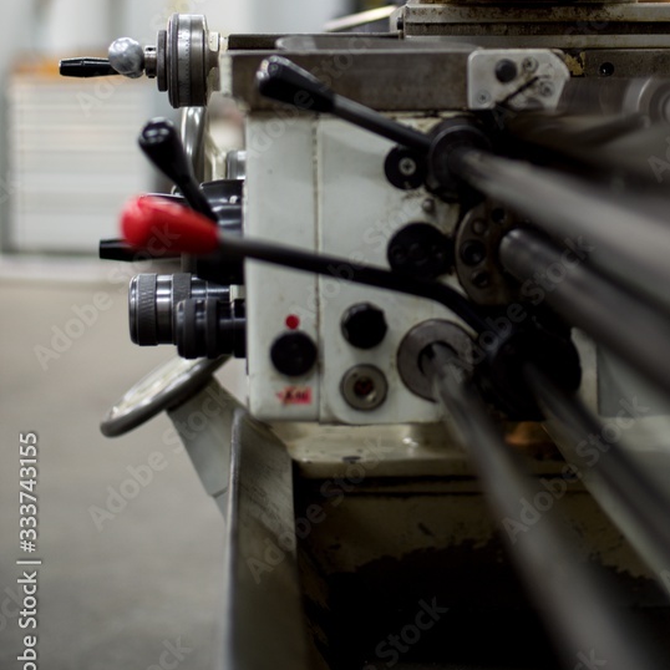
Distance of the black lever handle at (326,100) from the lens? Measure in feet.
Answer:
4.8 ft.
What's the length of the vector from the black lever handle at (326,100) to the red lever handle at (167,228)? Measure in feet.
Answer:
That's roughly 0.7 ft.
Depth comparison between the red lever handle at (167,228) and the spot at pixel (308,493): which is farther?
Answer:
The spot at pixel (308,493).
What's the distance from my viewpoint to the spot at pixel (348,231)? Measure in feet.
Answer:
5.2 ft from the camera.
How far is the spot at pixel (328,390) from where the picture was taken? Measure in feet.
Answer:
5.3 ft from the camera.
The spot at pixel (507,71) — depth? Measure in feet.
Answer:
I'd say 5.1 ft.
